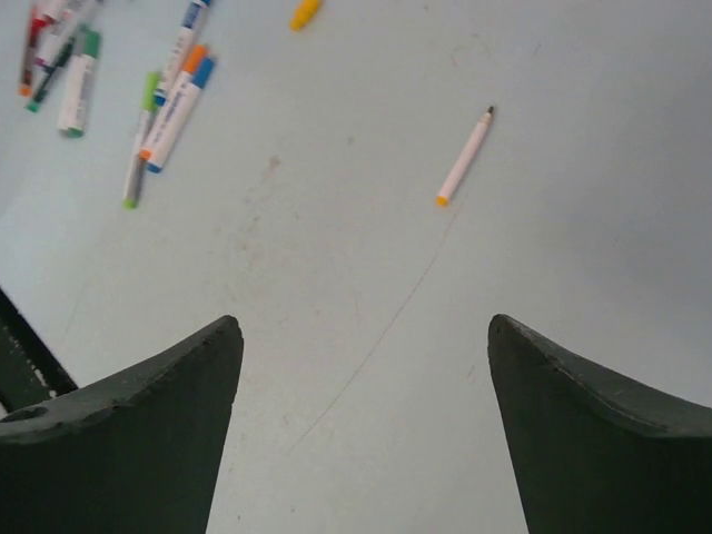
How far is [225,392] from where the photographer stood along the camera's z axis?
0.132 metres

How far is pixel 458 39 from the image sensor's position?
0.394 metres

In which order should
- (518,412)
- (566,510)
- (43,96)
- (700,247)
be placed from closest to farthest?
(566,510) → (518,412) → (700,247) → (43,96)

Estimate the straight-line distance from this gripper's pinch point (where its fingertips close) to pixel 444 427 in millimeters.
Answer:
214

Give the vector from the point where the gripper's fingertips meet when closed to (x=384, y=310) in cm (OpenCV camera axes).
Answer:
(1.9, 1.5, 21.4)

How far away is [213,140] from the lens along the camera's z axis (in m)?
0.448

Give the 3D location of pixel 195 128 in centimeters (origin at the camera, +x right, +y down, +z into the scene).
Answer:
(-15.3, -13.2, 45.7)

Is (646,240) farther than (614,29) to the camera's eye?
No

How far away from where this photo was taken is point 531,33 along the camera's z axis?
377mm

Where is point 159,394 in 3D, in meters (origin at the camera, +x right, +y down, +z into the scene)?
(-0.038, 0.025, 0.093)

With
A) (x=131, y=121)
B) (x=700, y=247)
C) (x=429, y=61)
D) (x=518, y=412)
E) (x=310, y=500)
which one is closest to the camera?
(x=518, y=412)

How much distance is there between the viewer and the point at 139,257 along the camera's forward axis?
444mm

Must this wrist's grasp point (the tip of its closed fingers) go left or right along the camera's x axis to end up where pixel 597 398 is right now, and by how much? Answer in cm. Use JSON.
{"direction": "right", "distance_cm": 3.9}

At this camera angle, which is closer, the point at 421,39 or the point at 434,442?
the point at 434,442

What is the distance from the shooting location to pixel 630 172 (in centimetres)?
33.1

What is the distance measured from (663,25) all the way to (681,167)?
0.374ft

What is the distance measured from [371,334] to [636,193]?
0.700 ft

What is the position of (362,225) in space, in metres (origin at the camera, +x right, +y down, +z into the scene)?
(0.005, -0.033, 0.384)

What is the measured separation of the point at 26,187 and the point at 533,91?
1.672 feet

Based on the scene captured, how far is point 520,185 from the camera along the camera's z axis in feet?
1.158

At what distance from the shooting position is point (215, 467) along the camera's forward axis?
0.122 meters

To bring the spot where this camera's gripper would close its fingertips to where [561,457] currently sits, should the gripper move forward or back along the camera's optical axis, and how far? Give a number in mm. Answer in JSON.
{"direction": "back", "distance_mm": 56}

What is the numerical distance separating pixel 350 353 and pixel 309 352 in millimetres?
34

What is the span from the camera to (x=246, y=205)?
421mm

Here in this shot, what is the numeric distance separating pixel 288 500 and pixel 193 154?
31.2 centimetres

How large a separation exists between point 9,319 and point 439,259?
42.8 cm

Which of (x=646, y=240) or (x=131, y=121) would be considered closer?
(x=646, y=240)
